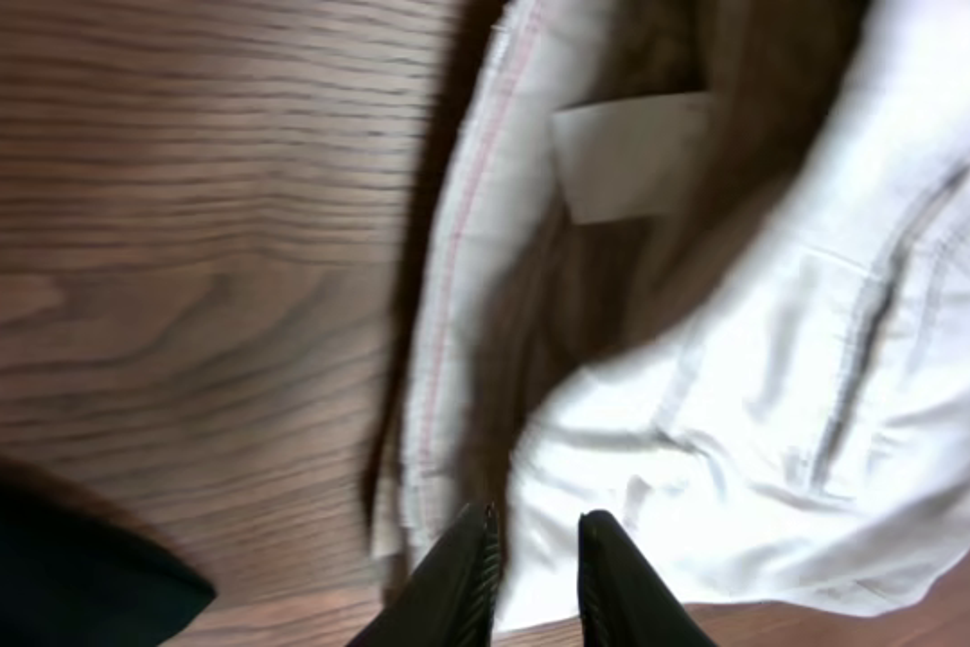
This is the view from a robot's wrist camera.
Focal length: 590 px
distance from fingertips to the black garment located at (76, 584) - 0.166 m.
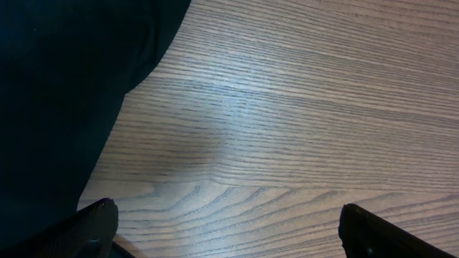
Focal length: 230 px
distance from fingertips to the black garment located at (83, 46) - 0.151 m.
